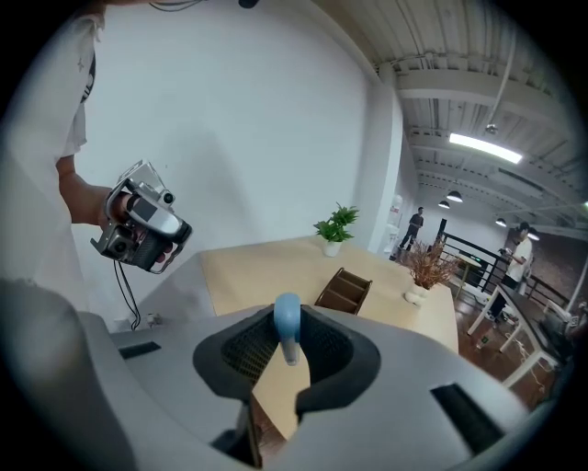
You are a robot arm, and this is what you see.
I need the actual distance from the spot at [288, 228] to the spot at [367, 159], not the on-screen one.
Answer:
about 44.4 in
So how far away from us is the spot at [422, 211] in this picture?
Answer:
about 121.3 in
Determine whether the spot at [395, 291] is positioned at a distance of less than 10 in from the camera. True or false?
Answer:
false
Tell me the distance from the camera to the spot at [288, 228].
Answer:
about 36.4 in
